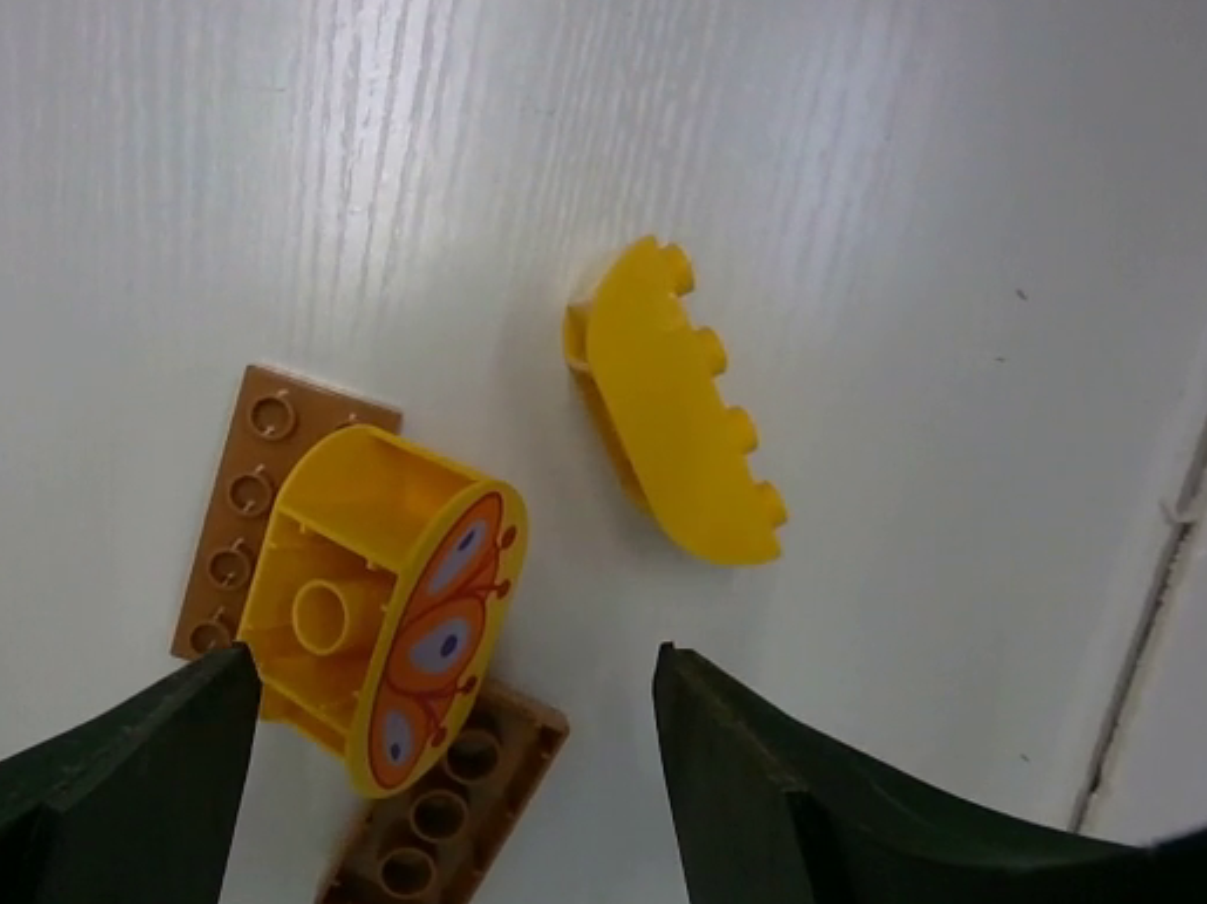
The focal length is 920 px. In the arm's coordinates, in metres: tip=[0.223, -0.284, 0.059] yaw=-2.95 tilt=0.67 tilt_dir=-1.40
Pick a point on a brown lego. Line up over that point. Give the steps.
Brown lego: pixel (420, 848)
Going straight down, the gripper lands at: (454, 643)
Error right in the image: about -0.009 m
Error up in the image: about -0.056 m
Image right, in the arm's axes = (cos(yaw), sin(yaw)) = (cos(-2.95), sin(-2.95)) = (-0.982, -0.190)
Image up, in the arm's axes = (-sin(yaw), cos(yaw)) = (0.190, -0.982)
Move = error right * image right + error up * image up = -0.009 * (-0.982, -0.190) + (-0.056) * (0.190, -0.982) = (-0.002, 0.057) m
Target = tip + move = (0.223, -0.284) + (-0.002, 0.057) = (0.221, -0.227) m
Length of the move = sqrt((-0.002)^2 + 0.057^2) = 0.057 m
Lined up before moving (within 0.02 m)? 0.057 >= 0.02, so no
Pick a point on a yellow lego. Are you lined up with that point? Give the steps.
Yellow lego: pixel (643, 368)
Going straight down, the gripper lands at: (454, 643)
Error right in the image: about 0.034 m
Error up in the image: about 0.047 m
Image right, in the arm's axes = (cos(yaw), sin(yaw)) = (cos(-2.95), sin(-2.95)) = (-0.982, -0.190)
Image up, in the arm's axes = (-sin(yaw), cos(yaw)) = (0.190, -0.982)
Move = error right * image right + error up * image up = 0.034 * (-0.982, -0.190) + 0.047 * (0.190, -0.982) = (-0.024, -0.053) m
Target = tip + move = (0.223, -0.284) + (-0.024, -0.053) = (0.199, -0.337) m
Length of the move = sqrt((-0.024)^2 + (-0.053)^2) = 0.058 m
Lined up (within 0.02 m)? 0.058 >= 0.02, so no
